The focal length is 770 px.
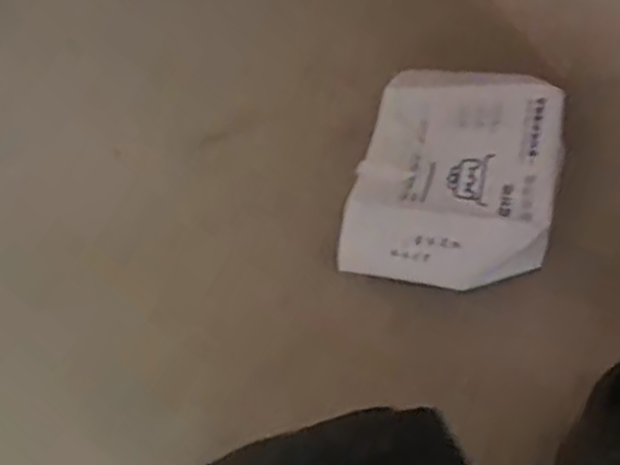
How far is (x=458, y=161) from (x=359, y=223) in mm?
222

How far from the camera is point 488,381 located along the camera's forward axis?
4.459ft

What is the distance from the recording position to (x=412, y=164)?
4.572 ft

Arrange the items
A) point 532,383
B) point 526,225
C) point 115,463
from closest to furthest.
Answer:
point 526,225 → point 532,383 → point 115,463

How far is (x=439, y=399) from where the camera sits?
1.425 metres

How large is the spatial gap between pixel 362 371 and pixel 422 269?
280 millimetres

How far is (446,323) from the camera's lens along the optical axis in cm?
133.6

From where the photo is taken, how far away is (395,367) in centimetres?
143.6

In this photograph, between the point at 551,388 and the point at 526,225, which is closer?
the point at 526,225

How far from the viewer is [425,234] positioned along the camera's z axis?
1289mm

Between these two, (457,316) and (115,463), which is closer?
(457,316)

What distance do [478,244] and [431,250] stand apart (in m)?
0.078

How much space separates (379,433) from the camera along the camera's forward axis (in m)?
0.526

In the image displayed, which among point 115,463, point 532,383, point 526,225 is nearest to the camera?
point 526,225

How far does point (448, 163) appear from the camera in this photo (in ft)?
4.515

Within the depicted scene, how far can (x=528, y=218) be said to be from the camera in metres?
1.231

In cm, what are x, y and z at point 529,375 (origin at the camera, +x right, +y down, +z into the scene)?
(38.5, 25.1, 135.5)

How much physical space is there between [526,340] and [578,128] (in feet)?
1.368

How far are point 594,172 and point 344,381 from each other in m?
0.609

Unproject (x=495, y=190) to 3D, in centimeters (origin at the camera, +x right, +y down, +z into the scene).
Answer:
(31.8, -7.1, 131.9)

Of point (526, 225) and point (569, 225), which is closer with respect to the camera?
point (526, 225)

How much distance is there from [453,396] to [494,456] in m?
0.125

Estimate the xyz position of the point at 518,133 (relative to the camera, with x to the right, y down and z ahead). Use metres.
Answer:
(0.356, -0.168, 1.315)
